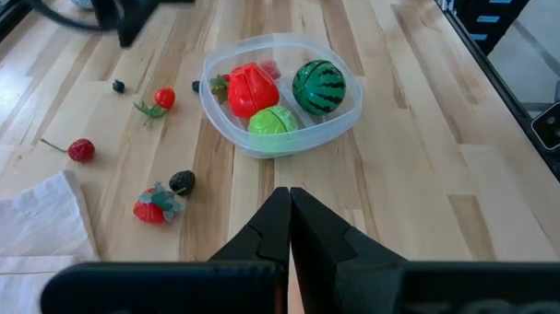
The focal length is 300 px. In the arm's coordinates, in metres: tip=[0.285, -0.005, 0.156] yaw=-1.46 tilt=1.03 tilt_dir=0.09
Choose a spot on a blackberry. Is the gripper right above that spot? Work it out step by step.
Blackberry: at (182, 180)
Going straight down, the gripper lands at: (274, 307)
Gap right in the image ≈ -0.091 m
Gap up in the image ≈ 0.109 m
Image right, in the arm's axes = (cos(yaw), sin(yaw)) = (cos(-1.46), sin(-1.46)) = (0.111, -0.994)
Image up, in the arm's axes = (-sin(yaw), cos(yaw)) = (0.994, 0.111)
Move = gap right * image right + gap up * image up = -0.091 * (0.111, -0.994) + 0.109 * (0.994, 0.111) = (0.098, 0.103) m
Goal = tip + move = (0.285, -0.005) + (0.098, 0.103) = (0.383, 0.098) m
Distance to move = sqrt(0.098^2 + 0.103^2) = 0.142 m
Lined up (within 0.02 m)? 0.142 >= 0.02, so no
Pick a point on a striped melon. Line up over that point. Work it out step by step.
Striped melon: at (318, 87)
Going straight down, the gripper lands at: (274, 307)
Gap right in the image ≈ 0.047 m
Gap up in the image ≈ 0.200 m
Image right, in the arm's axes = (cos(yaw), sin(yaw)) = (cos(-1.46), sin(-1.46)) = (0.111, -0.994)
Image up, in the arm's axes = (-sin(yaw), cos(yaw)) = (0.994, 0.111)
Move = gap right * image right + gap up * image up = 0.047 * (0.111, -0.994) + 0.200 * (0.994, 0.111) = (0.204, -0.025) m
Goal = tip + move = (0.285, -0.005) + (0.204, -0.025) = (0.489, -0.030) m
Distance to move = sqrt(0.204^2 + (-0.025)^2) = 0.206 m
Lined up before the move (within 0.02 m)? 0.206 >= 0.02, so no
